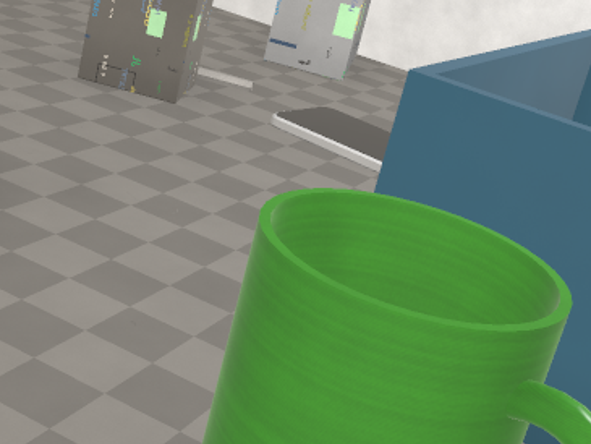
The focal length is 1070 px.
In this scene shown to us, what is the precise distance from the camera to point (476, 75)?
45.1 cm

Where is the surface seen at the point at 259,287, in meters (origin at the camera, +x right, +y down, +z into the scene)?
(-0.009, 0.016, 0.262)

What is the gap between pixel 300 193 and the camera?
296 millimetres

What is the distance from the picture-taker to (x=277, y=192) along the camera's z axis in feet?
1.987

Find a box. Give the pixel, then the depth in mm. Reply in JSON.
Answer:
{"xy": [319, 17], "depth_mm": 896}

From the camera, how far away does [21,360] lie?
0.374 meters

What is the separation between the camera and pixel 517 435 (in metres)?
0.266

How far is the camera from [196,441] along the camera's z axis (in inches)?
13.97

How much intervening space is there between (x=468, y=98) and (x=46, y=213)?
0.700 feet

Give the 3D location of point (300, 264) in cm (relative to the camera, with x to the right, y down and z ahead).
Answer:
(0.1, 1.0, 24.9)

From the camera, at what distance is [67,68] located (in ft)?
2.423

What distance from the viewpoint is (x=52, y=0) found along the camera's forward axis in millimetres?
934
